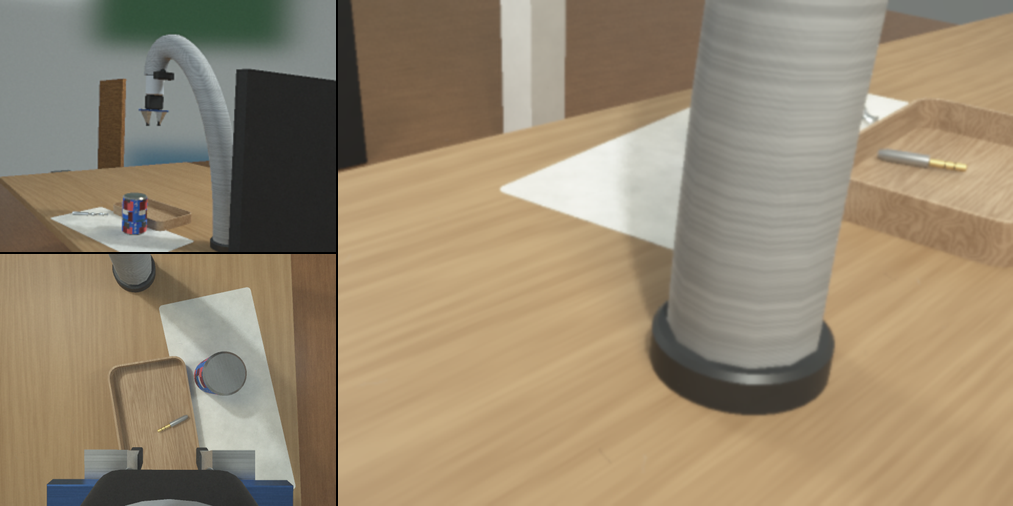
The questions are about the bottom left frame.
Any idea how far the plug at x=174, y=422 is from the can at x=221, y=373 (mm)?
Roughly 154 mm.

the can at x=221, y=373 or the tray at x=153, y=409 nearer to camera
Should be the can.

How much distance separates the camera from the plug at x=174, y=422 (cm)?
I'd estimate 44.5 cm.

